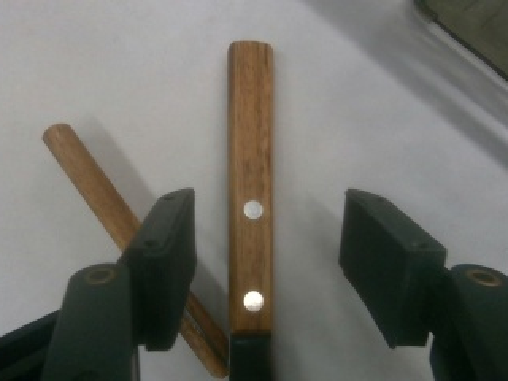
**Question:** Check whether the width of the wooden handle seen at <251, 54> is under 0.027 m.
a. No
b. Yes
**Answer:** b

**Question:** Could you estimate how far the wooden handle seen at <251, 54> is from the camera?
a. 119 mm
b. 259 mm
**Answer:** a

